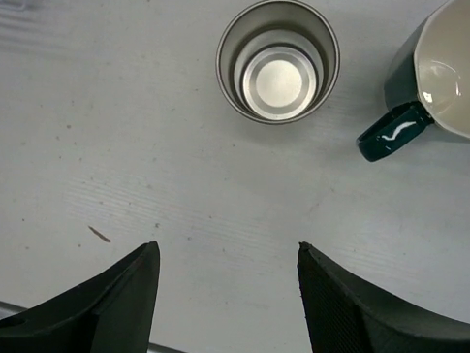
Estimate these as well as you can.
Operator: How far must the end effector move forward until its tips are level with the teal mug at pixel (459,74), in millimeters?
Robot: Approximately 154 mm
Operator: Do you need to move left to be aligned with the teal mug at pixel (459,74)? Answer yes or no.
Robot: No
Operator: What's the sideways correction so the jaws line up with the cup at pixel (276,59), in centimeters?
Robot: Right: 4.0 cm
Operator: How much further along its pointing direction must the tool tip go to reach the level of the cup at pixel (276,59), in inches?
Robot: Approximately 8.1 in
